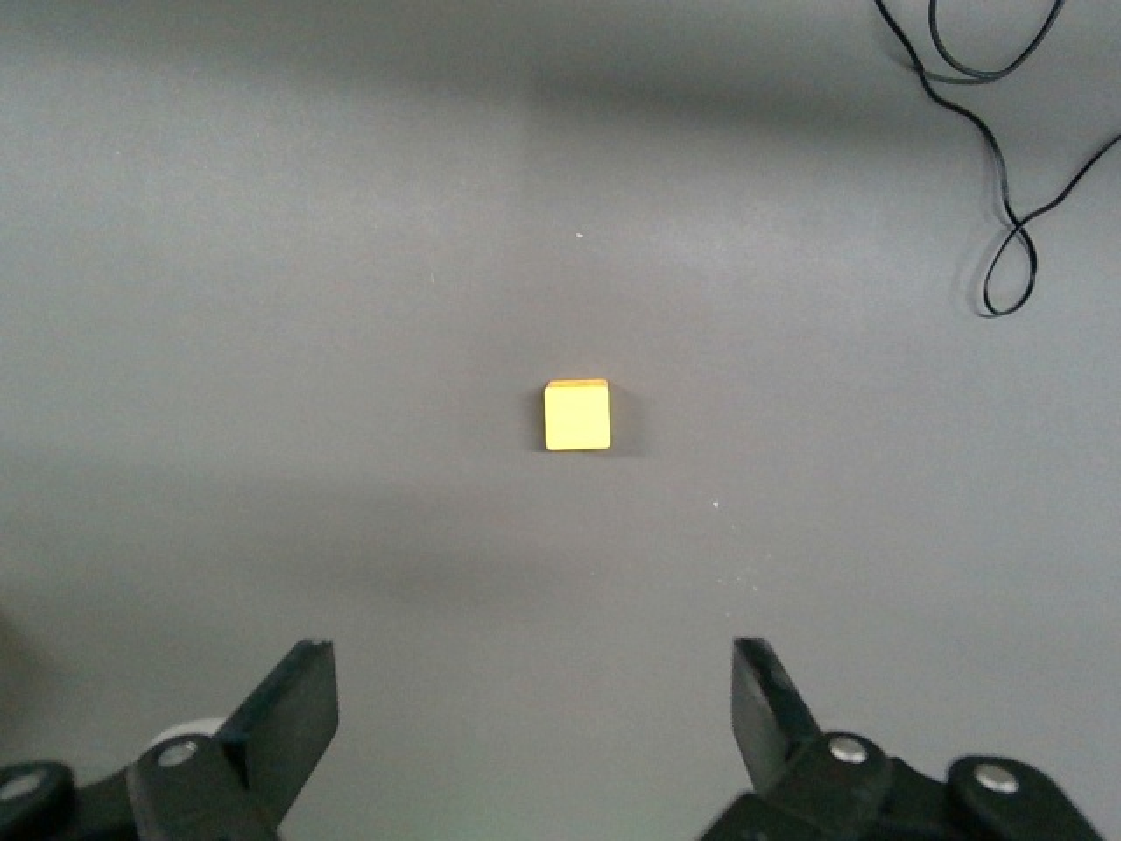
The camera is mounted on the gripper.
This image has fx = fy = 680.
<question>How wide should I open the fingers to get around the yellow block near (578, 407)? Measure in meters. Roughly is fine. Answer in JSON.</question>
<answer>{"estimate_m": 0.05}</answer>
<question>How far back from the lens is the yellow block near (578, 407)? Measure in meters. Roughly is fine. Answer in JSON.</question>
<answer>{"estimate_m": 0.54}</answer>
